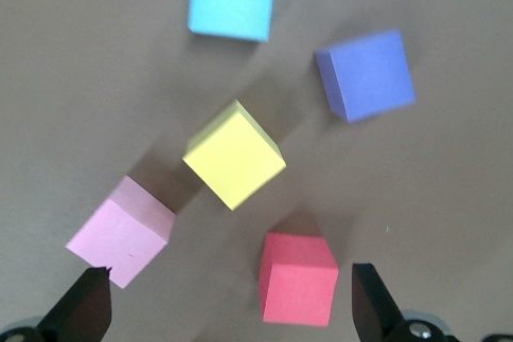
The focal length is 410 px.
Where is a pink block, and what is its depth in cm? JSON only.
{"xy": [127, 230], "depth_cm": 34.2}
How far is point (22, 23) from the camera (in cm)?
35.7
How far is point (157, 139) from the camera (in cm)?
38.8
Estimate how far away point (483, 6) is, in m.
0.385
